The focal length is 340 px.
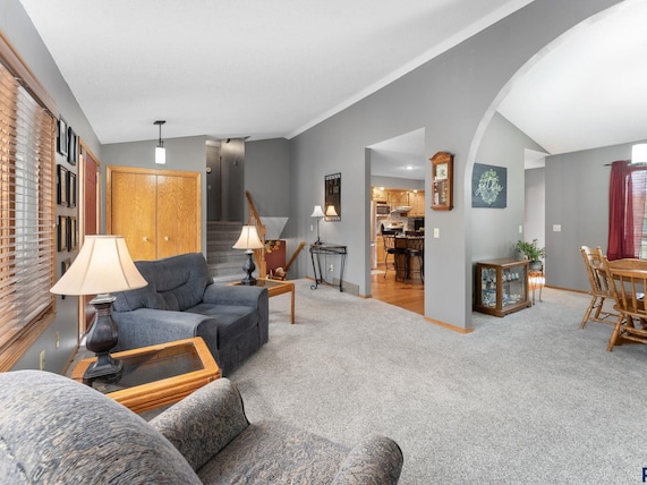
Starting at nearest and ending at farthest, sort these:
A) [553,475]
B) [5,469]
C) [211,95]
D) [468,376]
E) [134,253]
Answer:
1. [5,469]
2. [553,475]
3. [468,376]
4. [211,95]
5. [134,253]

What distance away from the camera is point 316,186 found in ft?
21.2

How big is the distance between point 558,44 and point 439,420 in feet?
10.2

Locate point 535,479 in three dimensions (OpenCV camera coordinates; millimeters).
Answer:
(1000, 1119, 1561)

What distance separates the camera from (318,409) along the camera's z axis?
217 cm

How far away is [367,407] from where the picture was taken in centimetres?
219

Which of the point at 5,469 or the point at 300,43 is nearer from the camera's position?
the point at 5,469

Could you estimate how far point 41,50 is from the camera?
7.43 ft

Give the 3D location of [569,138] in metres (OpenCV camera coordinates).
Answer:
(3.92, -1.65, 5.26)

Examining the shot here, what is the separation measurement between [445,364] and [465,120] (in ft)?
8.10

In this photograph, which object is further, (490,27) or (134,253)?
(134,253)

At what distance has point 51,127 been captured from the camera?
2.36m

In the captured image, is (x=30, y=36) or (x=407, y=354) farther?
(x=407, y=354)

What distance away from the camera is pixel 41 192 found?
7.36 feet

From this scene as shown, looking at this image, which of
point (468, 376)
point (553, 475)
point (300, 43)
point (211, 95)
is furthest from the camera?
point (211, 95)

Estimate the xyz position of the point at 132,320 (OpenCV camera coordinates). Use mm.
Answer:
(-1374, 558, 2438)

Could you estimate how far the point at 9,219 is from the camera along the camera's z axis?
5.35ft

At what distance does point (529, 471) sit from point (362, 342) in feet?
6.09

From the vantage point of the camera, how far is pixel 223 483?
1022 millimetres

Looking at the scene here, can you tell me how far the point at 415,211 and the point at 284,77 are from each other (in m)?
7.02

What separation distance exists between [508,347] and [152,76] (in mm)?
4248

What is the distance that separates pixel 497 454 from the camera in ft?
5.67

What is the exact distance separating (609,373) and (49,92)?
472 cm
